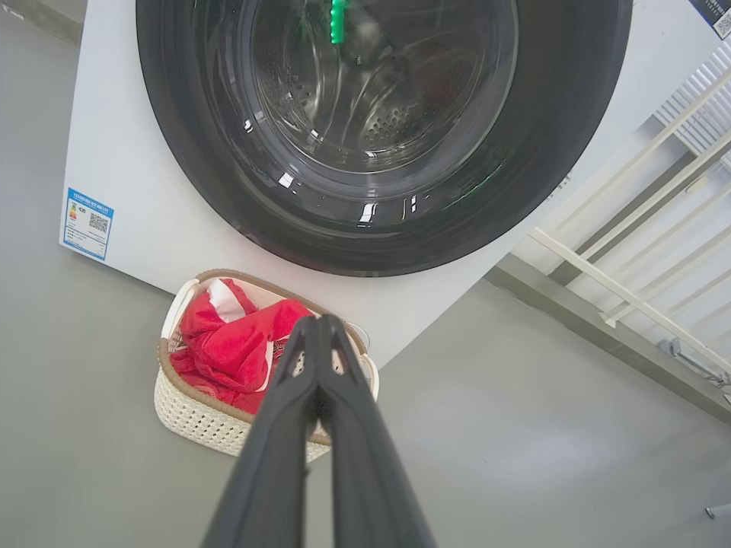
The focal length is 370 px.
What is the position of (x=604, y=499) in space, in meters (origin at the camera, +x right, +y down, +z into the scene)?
(0.574, 0.545, 0.954)

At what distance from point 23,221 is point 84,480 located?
45.3cm

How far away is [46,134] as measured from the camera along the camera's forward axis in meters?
0.71

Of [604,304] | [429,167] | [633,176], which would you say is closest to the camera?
[429,167]

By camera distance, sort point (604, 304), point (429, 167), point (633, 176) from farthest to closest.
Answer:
point (604, 304) > point (633, 176) > point (429, 167)

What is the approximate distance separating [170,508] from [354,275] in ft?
1.22

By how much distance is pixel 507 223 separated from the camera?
0.47m

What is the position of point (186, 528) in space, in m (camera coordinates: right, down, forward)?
(-0.208, 0.301, 0.412)

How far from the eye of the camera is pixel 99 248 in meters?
0.55

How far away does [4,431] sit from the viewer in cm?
36.3

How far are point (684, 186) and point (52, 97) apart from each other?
2.21 m

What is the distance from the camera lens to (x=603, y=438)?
3.815 ft

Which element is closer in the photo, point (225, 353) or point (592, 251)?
point (225, 353)

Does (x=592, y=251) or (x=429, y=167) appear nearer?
(x=429, y=167)

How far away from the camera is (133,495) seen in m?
0.40

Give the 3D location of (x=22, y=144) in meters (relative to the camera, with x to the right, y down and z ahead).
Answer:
(-0.704, -0.267, 0.656)

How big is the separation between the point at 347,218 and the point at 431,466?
498mm

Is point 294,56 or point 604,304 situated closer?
point 294,56

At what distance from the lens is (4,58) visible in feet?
2.62

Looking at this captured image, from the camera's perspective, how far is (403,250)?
501mm

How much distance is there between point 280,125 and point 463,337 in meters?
0.85

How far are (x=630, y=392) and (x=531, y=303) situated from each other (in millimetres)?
472

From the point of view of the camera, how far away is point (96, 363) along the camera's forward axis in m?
0.47
